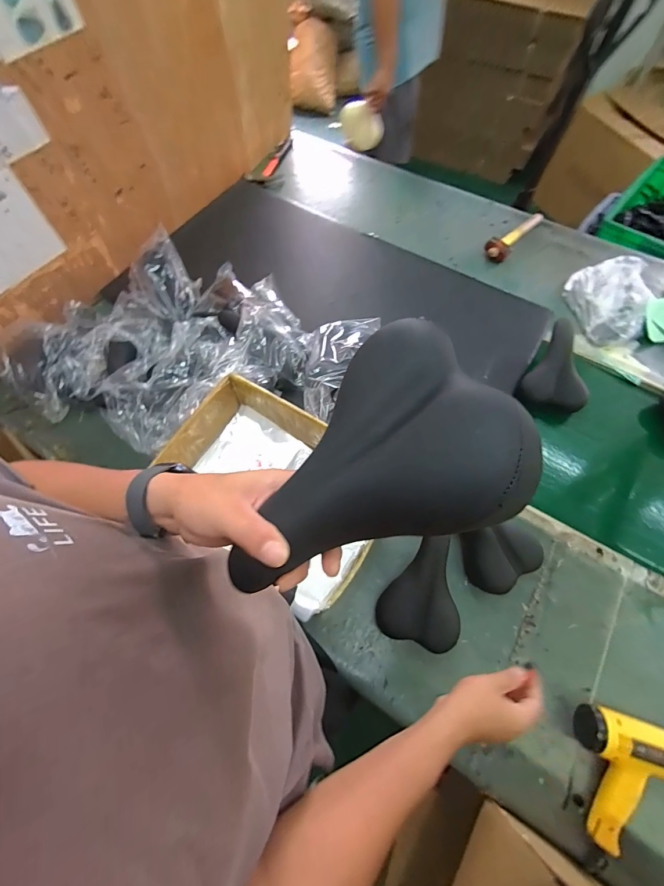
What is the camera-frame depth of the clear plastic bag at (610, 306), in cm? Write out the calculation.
Edge pixels: (576, 323), (657, 292)
True size across the line of sight: about 25.6 cm
Size in the image = sqrt((657 - 576)^2 + (323 - 292)^2) = 87 px
Focal length: about 360 px
Depth = focal length * true size / size in the image = 360 * 25.6 / 87 = 105.9 cm
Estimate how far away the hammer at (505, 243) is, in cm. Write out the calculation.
Edge pixels: (539, 213), (491, 261)
True size across the line of sight: about 23.2 cm
Size in the image = sqrt((539 - 491)^2 + (261 - 213)^2) = 68 px
Depth = focal length * true size / size in the image = 360 * 23.2 / 68 = 122.8 cm
